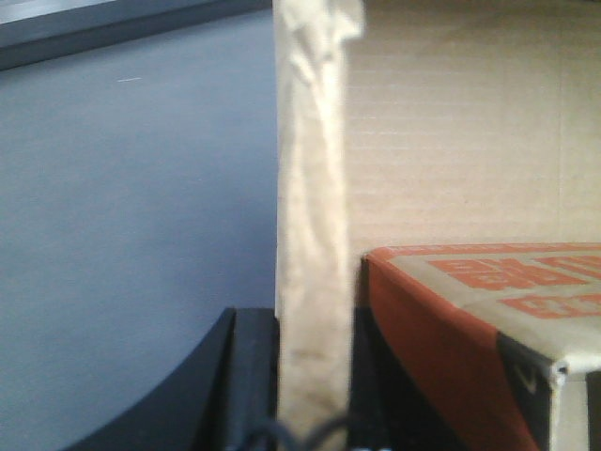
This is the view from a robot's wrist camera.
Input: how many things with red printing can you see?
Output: there's just one with red printing.
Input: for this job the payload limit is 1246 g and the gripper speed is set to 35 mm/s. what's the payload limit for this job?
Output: the payload limit is 1246 g.
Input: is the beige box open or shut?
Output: it looks open
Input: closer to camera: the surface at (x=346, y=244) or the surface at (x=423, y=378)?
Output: the surface at (x=346, y=244)
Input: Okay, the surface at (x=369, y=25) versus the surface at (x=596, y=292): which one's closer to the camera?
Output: the surface at (x=596, y=292)
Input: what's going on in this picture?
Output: a close-up of a beige box wall on a blue-grey surface, with a red and cream printed box on the right and a dark gripper at the bottom.
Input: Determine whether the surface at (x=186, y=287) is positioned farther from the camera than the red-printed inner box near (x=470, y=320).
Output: yes
